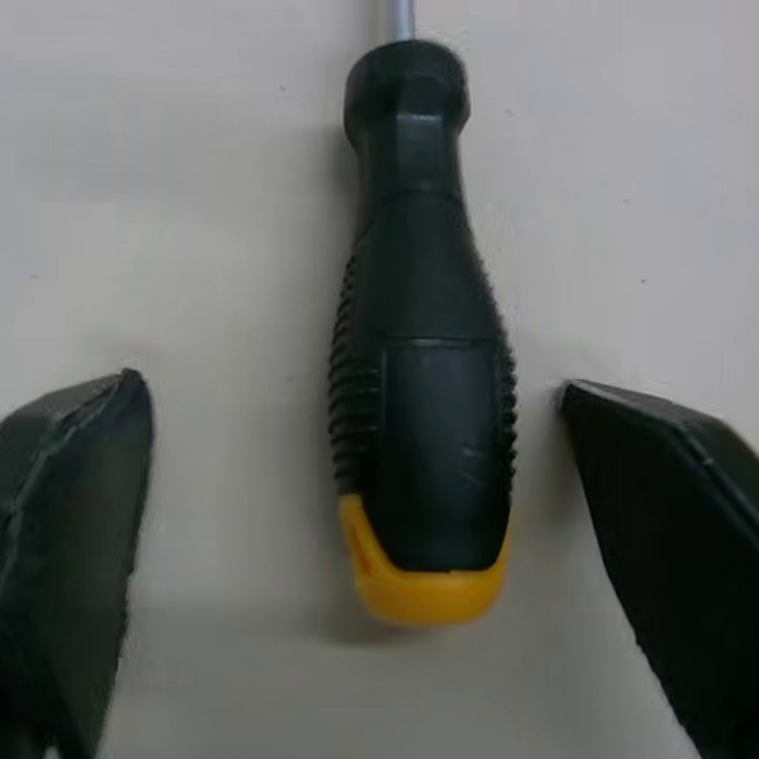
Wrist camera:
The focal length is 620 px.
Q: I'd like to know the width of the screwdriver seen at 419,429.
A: ~0.9 inches
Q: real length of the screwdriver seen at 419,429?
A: ~3.4 inches
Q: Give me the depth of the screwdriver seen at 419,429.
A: ~3.2 inches
